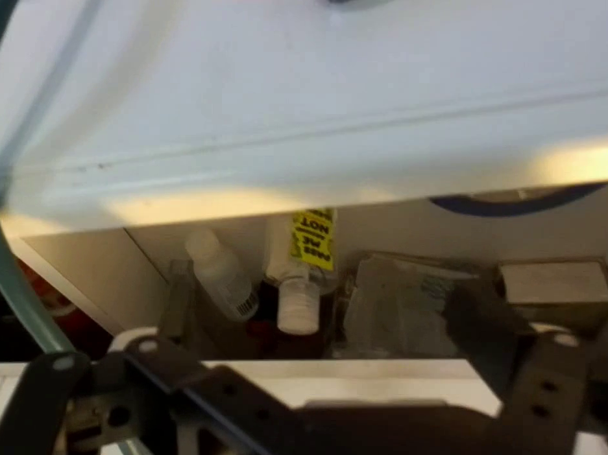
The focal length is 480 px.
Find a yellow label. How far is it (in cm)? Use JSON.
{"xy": [311, 244], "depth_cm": 31.3}
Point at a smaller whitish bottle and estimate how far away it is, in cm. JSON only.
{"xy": [219, 271], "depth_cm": 35.2}
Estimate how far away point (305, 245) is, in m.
0.31
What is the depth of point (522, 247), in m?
0.33
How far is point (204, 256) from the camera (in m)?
0.34
